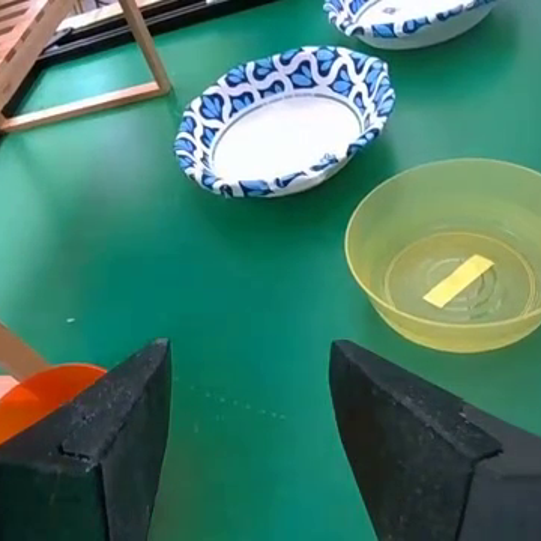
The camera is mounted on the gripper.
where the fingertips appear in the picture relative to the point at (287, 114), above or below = Below
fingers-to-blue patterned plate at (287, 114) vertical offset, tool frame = 4.3 cm up
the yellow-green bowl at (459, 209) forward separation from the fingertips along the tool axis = 20.6 cm
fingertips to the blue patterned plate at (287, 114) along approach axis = 38.9 cm
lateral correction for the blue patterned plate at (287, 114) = 6.5 cm right
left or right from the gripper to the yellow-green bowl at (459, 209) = Right
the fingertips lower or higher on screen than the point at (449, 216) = Lower
